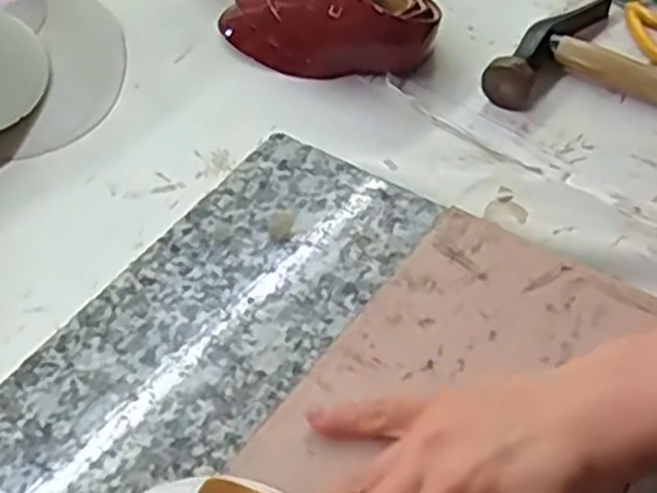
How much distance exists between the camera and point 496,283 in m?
0.420

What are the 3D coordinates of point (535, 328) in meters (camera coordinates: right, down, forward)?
(0.104, 0.041, 0.400)

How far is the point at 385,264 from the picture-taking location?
1.430 feet

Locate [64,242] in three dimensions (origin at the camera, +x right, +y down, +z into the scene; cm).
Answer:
(-16.4, -0.2, 49.8)

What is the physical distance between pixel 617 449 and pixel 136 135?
394mm

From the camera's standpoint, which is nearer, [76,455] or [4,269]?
[76,455]

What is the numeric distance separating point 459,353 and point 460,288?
0.040 m

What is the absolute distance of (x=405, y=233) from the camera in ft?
1.469

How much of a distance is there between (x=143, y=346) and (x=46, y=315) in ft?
0.282

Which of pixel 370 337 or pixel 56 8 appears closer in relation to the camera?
pixel 370 337

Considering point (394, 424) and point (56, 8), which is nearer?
point (394, 424)

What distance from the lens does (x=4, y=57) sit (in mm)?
569

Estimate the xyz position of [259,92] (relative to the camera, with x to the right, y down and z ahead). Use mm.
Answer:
(-51, -113, 582)

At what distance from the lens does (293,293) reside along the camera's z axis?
0.428 meters

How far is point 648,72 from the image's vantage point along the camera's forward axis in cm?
53.3

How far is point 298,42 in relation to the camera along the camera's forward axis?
1.881 ft

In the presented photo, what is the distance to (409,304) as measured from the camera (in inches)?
16.37

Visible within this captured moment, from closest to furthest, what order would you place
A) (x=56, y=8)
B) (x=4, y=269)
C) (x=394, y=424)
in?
(x=394, y=424)
(x=4, y=269)
(x=56, y=8)

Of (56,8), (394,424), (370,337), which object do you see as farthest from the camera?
(56,8)

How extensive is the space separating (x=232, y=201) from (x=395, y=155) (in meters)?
0.113

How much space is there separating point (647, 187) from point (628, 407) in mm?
217

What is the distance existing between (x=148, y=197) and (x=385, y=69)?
19.0 cm

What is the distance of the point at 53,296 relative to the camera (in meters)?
0.474
